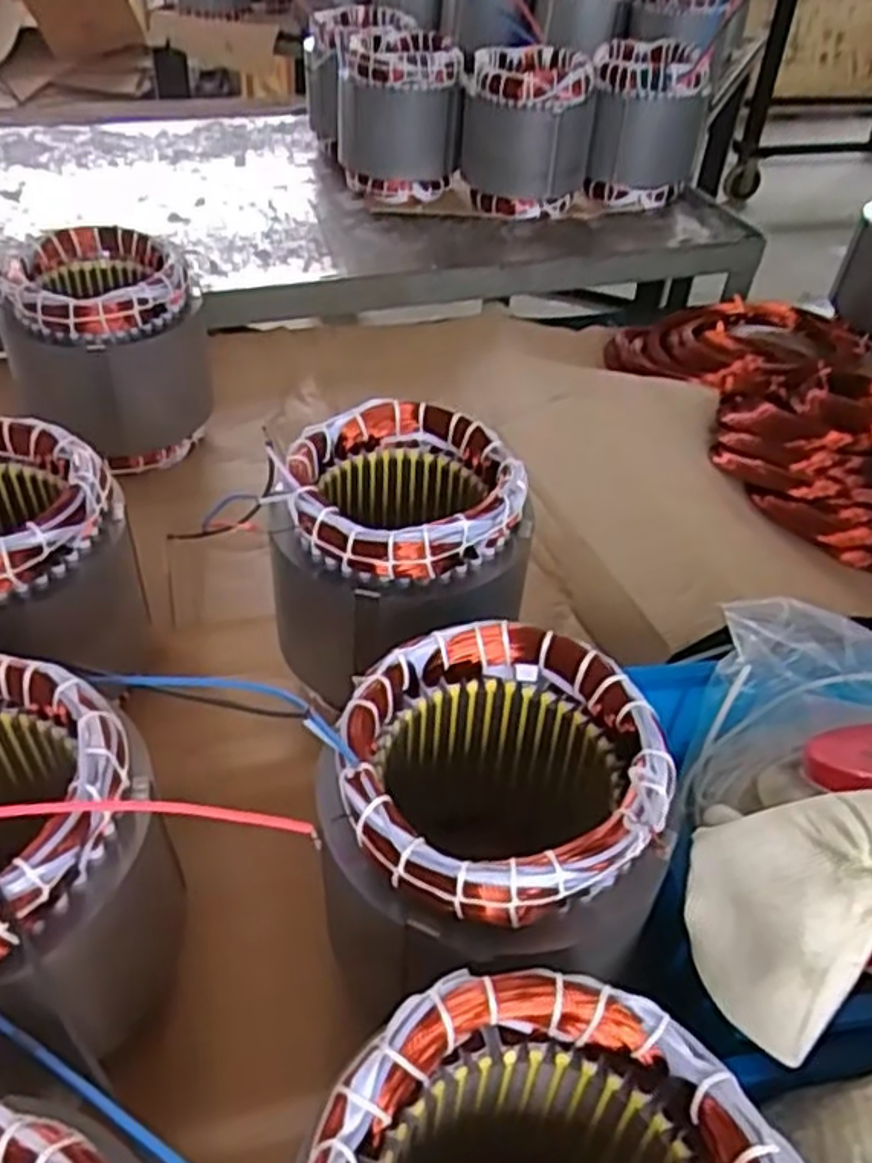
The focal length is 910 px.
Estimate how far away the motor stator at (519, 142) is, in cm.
114.9
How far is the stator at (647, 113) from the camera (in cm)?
118.0
